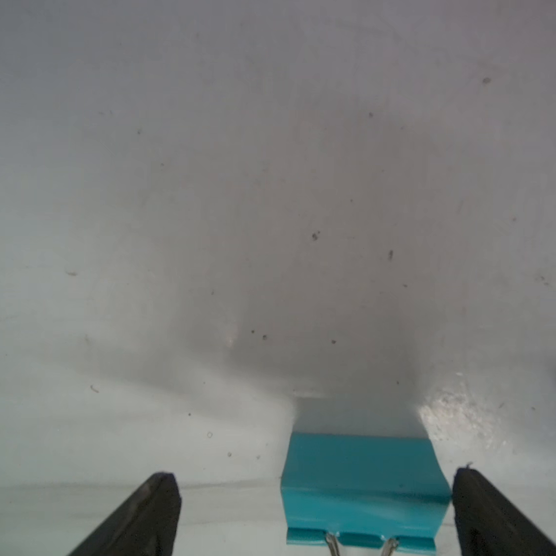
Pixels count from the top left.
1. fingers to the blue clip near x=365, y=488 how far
0.8 inches
